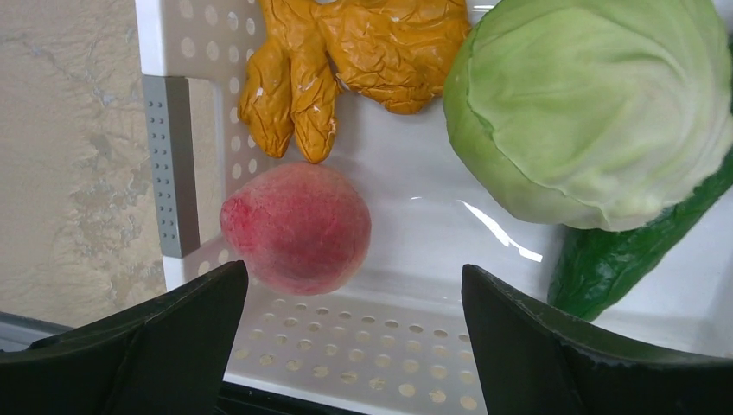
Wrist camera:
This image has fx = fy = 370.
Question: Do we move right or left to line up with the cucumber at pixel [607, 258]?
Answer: The answer is right.

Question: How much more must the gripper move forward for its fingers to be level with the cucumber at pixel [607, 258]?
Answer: About 0.020 metres, forward only.

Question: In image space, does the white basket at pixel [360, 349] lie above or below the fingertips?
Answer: The white basket at pixel [360, 349] appears below the fingertips in the picture.

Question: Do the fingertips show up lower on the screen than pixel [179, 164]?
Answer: Yes.

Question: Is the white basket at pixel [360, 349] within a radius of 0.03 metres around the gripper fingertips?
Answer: No.

